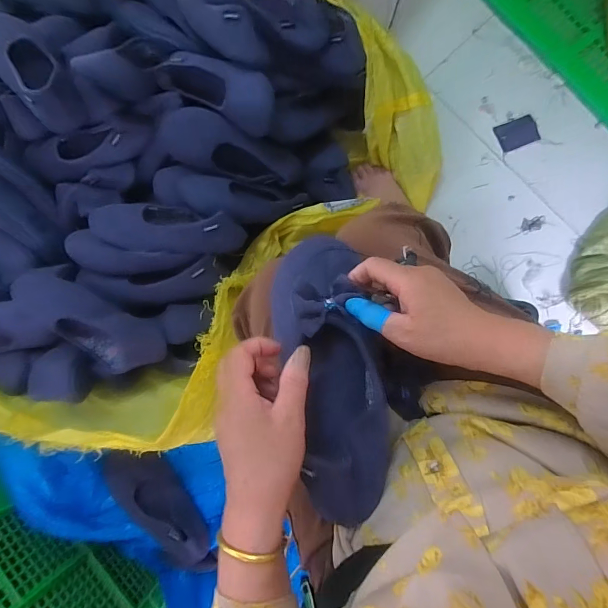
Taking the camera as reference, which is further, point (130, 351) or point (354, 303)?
point (130, 351)

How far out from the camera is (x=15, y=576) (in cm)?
66.2

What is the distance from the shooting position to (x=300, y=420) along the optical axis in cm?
29.2

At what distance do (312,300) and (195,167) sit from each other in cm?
48.2

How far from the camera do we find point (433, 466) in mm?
320

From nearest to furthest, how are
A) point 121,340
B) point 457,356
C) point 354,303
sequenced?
point 457,356 → point 354,303 → point 121,340

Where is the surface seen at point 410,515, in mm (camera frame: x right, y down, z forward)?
(87, 174, 312)

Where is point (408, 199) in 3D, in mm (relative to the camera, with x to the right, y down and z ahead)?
(223, -222, 809)

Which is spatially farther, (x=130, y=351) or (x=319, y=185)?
(x=319, y=185)

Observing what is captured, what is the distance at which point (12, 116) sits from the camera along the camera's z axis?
68.2 cm

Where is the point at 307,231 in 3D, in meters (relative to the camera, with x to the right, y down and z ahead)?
(0.006, -0.140, 0.734)

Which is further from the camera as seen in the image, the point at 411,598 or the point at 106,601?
the point at 106,601

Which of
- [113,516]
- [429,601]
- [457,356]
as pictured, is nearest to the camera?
[429,601]

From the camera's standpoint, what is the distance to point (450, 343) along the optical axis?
0.982 feet

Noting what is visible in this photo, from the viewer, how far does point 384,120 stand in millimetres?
765

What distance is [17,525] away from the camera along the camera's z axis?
0.730m

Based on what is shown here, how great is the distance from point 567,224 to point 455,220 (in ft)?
0.718

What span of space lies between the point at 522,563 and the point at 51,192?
0.845 metres

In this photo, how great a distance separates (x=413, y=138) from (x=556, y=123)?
1.036ft

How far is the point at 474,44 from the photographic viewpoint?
84.0 centimetres

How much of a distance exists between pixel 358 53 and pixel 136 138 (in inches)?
16.80

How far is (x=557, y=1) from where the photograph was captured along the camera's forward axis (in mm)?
787

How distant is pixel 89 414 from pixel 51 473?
0.149 meters
